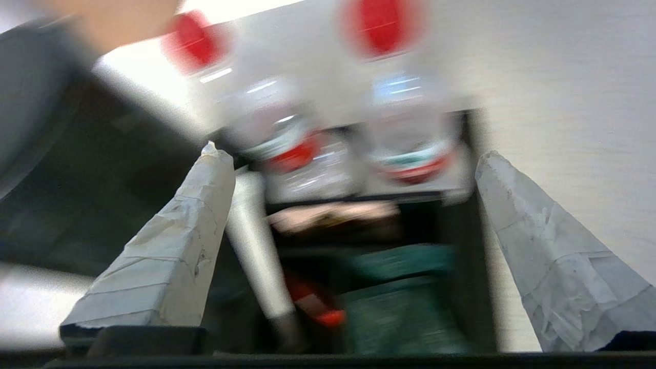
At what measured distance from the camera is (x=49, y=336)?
1.184 ft

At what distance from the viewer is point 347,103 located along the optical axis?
367 millimetres

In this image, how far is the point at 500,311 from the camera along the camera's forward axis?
24.8 centimetres

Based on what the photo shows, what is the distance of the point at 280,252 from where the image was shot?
26.0cm
